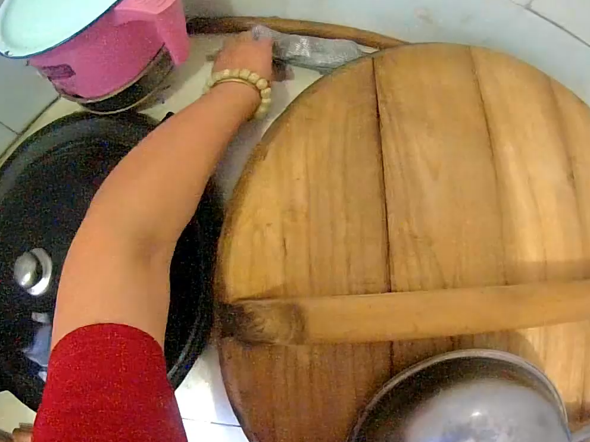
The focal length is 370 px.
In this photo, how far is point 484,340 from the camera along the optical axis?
0.31 m

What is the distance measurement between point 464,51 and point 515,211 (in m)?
0.20

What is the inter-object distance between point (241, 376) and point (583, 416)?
432 mm

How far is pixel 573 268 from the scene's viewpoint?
1.088 ft

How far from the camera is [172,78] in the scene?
0.47m

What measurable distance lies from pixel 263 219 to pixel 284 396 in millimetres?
154

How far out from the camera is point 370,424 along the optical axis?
263mm

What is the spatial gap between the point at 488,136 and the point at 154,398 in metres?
0.39

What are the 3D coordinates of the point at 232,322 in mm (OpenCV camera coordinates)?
(-54, 85, 301)

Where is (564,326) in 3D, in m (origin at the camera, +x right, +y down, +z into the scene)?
(0.300, 0.107, 0.312)

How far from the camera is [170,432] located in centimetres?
19.5

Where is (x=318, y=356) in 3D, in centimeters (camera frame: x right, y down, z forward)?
(1.9, 11.7, 30.1)

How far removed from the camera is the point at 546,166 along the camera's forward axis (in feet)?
1.15

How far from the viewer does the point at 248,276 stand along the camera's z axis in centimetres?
30.5

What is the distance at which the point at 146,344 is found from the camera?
19.3 cm

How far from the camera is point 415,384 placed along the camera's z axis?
0.883 feet
